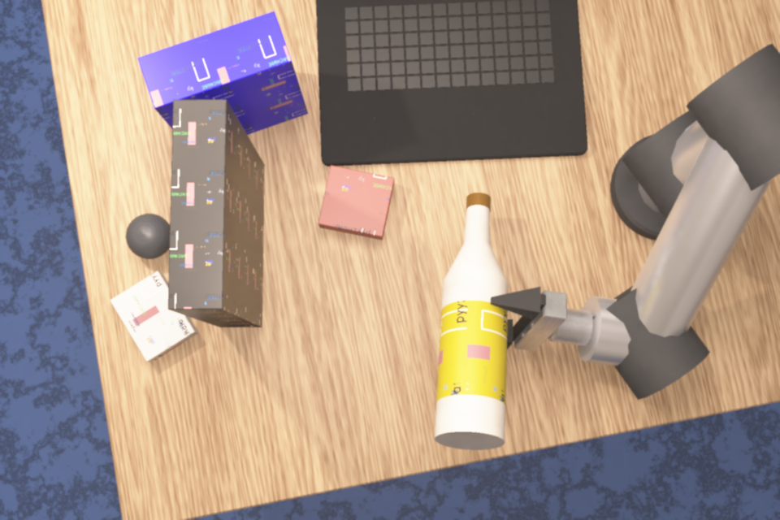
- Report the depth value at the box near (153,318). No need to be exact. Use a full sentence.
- Relative to the camera, the box near (153,318) sits at a depth of 119 cm.
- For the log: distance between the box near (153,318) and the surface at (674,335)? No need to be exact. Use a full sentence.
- In the real scene, the box near (153,318) and the surface at (674,335) are separated by 62 cm, point to point.
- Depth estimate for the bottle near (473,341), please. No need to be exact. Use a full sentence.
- The range from the camera to the bottle near (473,341) is 106 cm.
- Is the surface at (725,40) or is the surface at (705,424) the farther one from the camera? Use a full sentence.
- In this photo, of the surface at (725,40) and the surface at (705,424), the more distant one is the surface at (705,424).
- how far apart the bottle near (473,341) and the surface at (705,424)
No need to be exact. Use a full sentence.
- The 3D distance between the bottle near (473,341) and the surface at (705,424) comes to 104 cm.
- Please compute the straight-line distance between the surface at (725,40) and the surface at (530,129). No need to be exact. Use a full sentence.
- distance from the surface at (725,40) to the surface at (530,129) is roughly 28 cm
